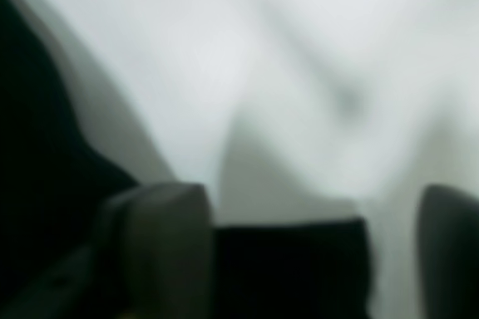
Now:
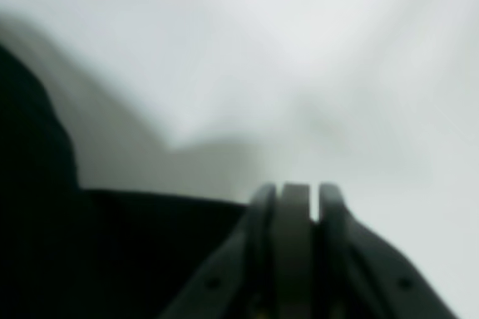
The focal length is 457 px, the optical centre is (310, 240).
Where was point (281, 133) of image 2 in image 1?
[352, 11]
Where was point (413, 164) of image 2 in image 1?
out of view
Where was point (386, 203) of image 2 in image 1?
out of view
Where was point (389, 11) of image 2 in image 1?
out of view
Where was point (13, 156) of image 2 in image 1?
out of view
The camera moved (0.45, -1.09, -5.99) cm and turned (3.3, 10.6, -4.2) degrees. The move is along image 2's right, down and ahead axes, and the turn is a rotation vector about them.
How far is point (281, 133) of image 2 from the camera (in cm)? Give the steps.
Same point in image 1: (352, 11)
Lens distortion: small
With the camera's turn undone = (352, 11) rotated by (-3.3, -10.6, 4.2) degrees = (283, 44)
Parallax in y = 44 - 133 = -89 px
Pixels from centre = 44 - 240 = -196 px
Depth = (focal length × move down - pixels from centre × move ahead) / parallax = (457 × (-1.09) - (-196) × (-5.99)) / (-89) = (-498.13 - 1174.04) / (-89) = -1672.17 / (-89) = 18.8 cm
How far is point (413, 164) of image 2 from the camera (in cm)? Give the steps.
Same point in image 1: out of view, so can't triangulate
Depth ≈ 18.8 cm
